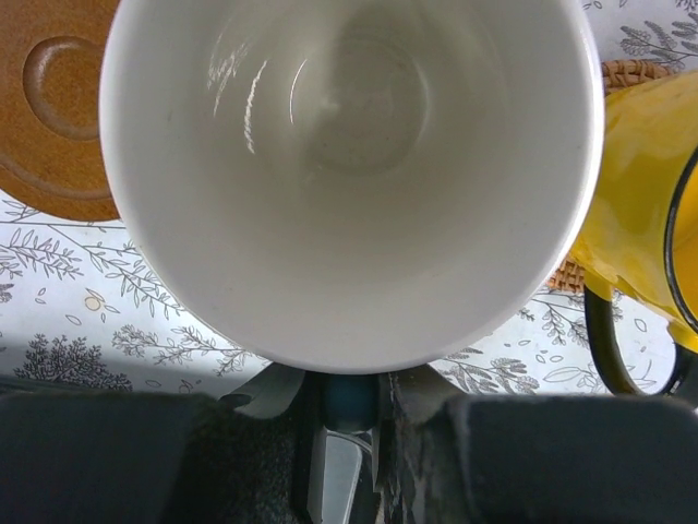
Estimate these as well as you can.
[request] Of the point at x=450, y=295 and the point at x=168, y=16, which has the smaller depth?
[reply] the point at x=168, y=16
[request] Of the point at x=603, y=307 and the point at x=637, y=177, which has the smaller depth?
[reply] the point at x=637, y=177
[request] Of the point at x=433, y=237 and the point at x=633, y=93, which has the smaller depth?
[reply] the point at x=433, y=237
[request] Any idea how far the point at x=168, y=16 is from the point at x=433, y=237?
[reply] 6.9 cm
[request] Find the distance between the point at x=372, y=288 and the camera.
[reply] 9.8 cm
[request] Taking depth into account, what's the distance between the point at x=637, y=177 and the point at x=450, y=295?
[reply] 8.2 cm
